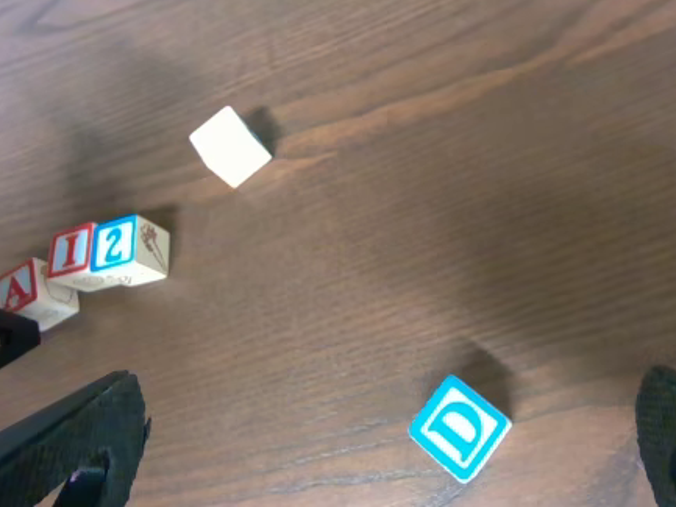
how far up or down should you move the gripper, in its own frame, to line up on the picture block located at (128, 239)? Down by 5.3 centimeters
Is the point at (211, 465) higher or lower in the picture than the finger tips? Lower
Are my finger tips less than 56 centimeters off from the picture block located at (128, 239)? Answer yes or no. Yes
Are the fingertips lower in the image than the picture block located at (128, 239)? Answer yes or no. Yes
